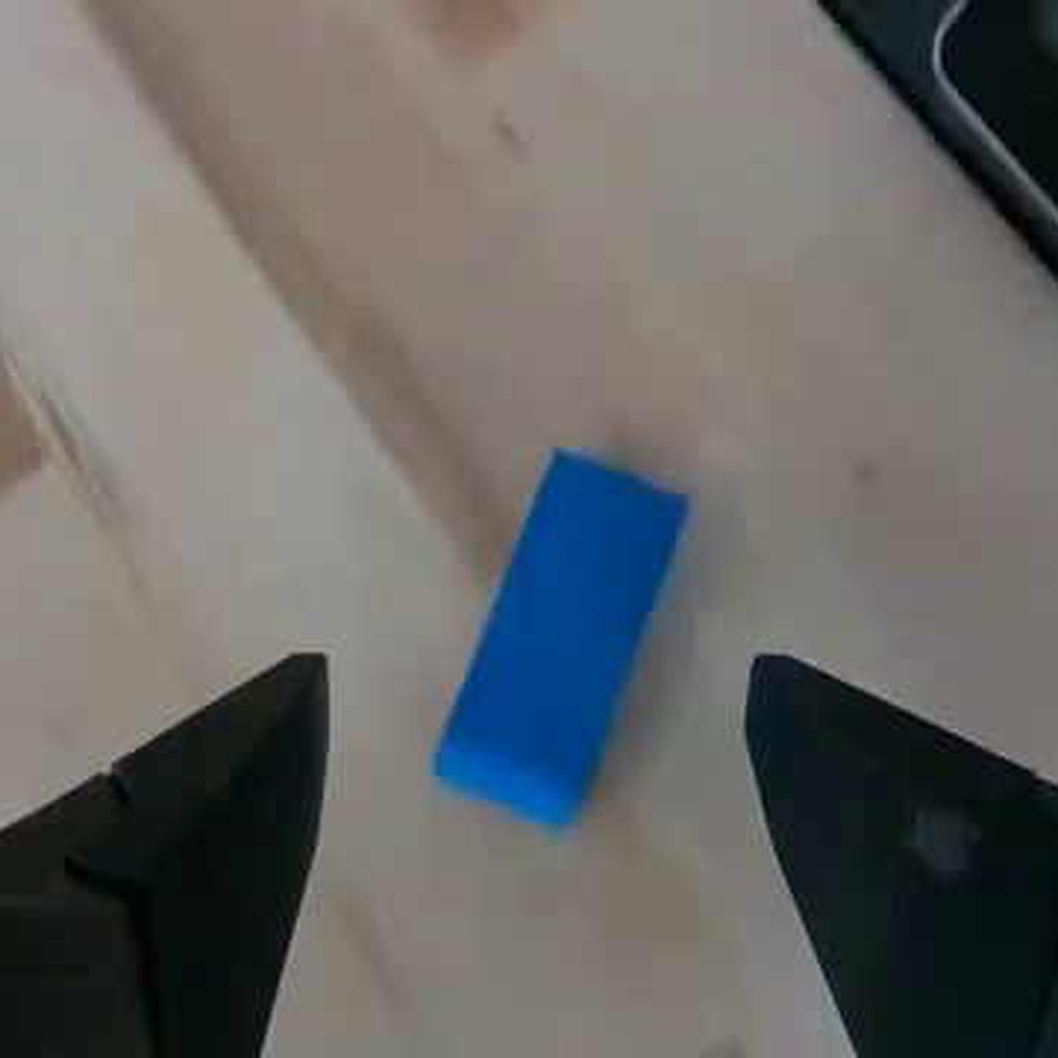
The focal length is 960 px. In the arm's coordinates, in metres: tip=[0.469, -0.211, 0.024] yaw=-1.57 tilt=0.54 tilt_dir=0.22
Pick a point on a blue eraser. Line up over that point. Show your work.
Blue eraser: pixel (559, 636)
Spot straight below the gripper: (565, 704)
Offset right in the image ≈ -0.001 m
Offset up in the image ≈ 0.010 m
Image right, in the arm's axes = (cos(yaw), sin(yaw)) = (cos(-1.57), sin(-1.57)) = (0.001, -1.000)
Image up, in the arm's axes = (-sin(yaw), cos(yaw)) = (1.000, 0.001)
Move = offset right * image right + offset up * image up = -0.001 * (0.001, -1.000) + 0.010 * (1.000, 0.001) = (0.010, 0.001) m
Target = tip + move = (0.469, -0.211) + (0.010, 0.001) = (0.479, -0.210) m
Length of the move = sqrt(0.010^2 + 0.001^2) = 0.010 m
Already lined up (within 0.02 m)? 0.010 < 0.02, so yes
